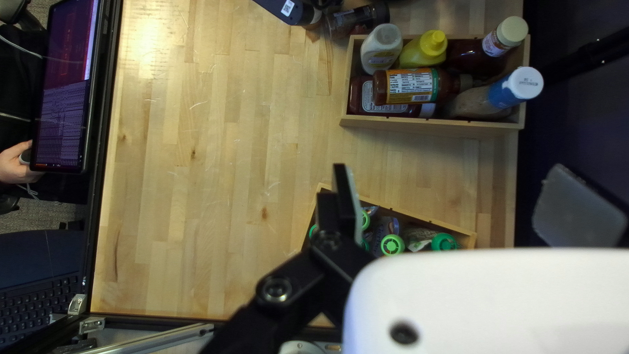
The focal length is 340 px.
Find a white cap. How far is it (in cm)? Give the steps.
Pixel: (525, 81)
Endpoints: (512, 72), (539, 94)
Size in the image = sqrt((539 - 512)^2 + (94 - 72)^2) = 35 px
True size ≈ 4.4 cm
Distance = focal length * true size / size in the image = 340 * 4.4 / 35 = 42.7 cm
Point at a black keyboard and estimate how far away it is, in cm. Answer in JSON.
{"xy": [40, 299], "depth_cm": 80.2}
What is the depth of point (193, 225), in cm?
63.5
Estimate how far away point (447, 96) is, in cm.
54.0
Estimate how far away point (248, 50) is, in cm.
65.3
